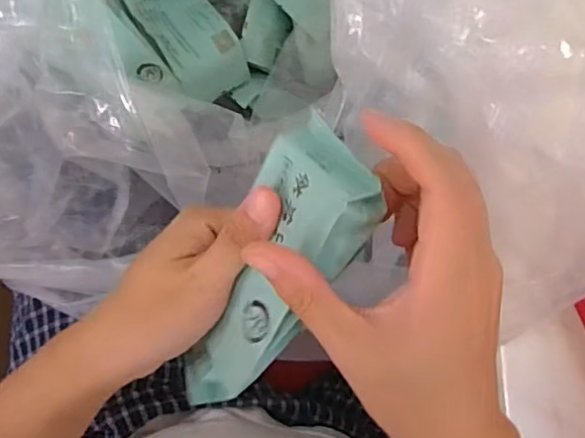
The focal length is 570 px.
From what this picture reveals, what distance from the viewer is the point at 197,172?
0.40 meters

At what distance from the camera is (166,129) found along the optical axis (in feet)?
1.25

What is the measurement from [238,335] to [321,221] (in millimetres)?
69

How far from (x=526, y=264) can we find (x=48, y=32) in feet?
1.05

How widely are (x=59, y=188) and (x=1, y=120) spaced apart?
0.203 ft

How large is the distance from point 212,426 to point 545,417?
0.768ft

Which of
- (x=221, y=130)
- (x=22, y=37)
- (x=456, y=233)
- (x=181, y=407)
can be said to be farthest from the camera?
(x=181, y=407)

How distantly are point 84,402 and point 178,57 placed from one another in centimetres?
24.3

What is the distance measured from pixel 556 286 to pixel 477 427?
0.500 feet

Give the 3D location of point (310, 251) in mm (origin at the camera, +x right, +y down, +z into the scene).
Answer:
(7, 13, 230)

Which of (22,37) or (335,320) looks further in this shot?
(22,37)

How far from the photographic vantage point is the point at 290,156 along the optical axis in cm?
24.8

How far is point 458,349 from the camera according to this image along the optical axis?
0.21m

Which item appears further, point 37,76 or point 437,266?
point 37,76

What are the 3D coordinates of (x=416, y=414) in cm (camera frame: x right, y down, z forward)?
(4.8, 7.5, 22.0)

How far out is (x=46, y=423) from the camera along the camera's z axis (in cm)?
28.2

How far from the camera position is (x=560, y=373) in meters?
0.35

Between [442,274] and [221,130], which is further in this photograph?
[221,130]

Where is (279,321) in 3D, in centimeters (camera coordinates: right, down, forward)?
(-0.6, 4.4, 24.3)

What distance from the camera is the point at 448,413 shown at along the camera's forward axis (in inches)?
8.56

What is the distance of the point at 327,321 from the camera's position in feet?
0.72

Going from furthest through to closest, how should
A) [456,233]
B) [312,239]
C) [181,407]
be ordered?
[181,407]
[312,239]
[456,233]

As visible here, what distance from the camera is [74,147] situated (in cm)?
39.2
